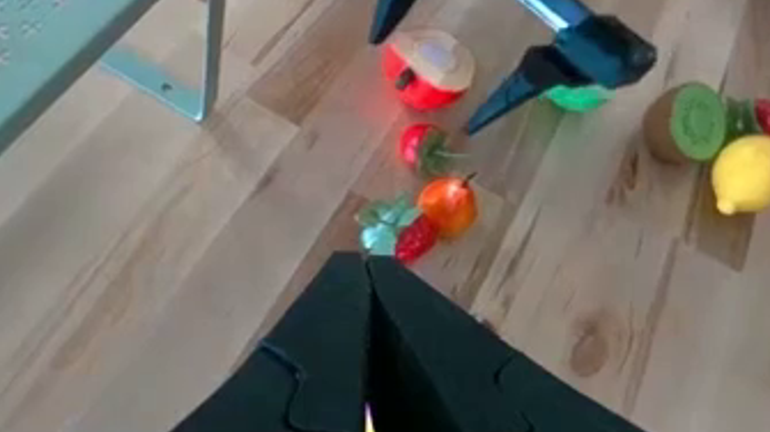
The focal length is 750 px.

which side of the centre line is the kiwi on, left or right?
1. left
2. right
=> 2
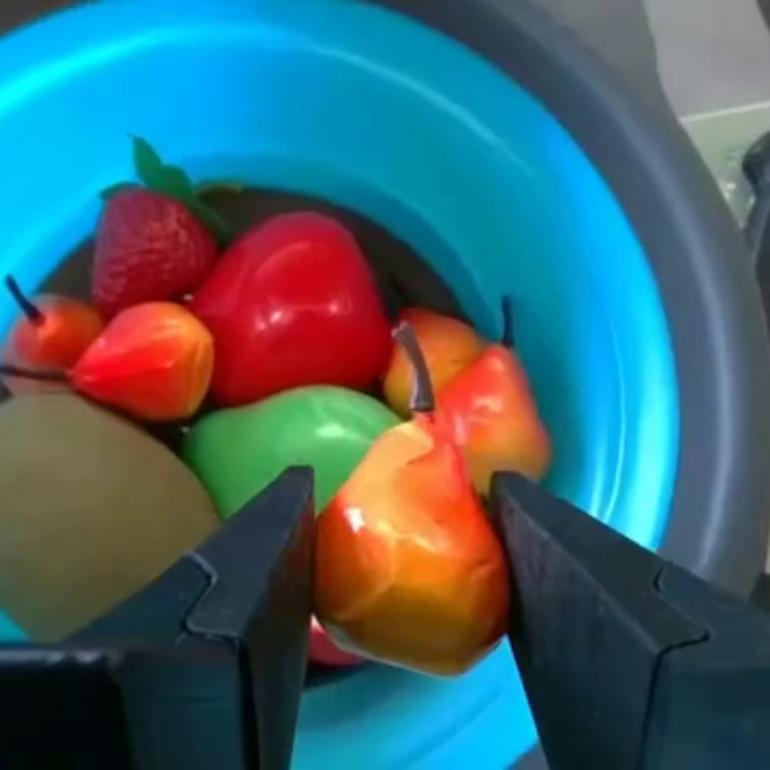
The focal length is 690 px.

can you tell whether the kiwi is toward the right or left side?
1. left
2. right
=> 1
